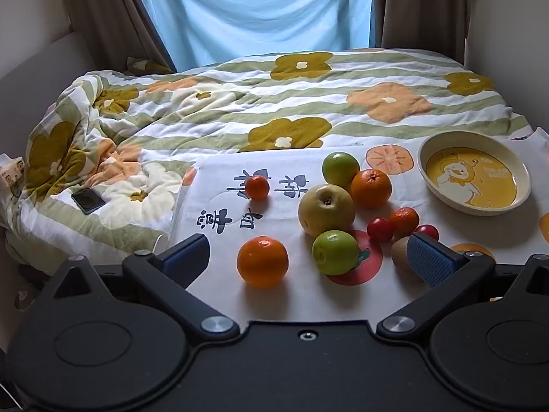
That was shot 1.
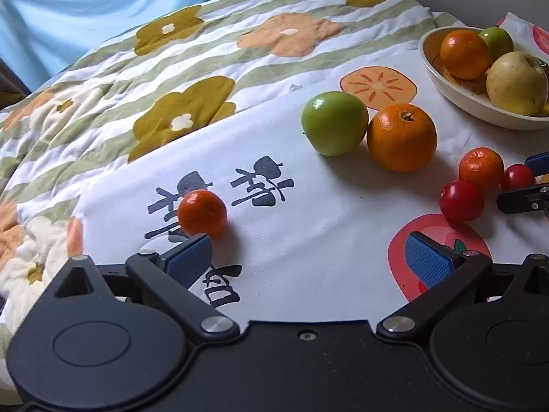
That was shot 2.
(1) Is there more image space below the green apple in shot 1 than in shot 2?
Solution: no
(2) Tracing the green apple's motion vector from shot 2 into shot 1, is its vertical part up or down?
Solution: down
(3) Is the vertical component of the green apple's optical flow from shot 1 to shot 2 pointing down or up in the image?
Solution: up
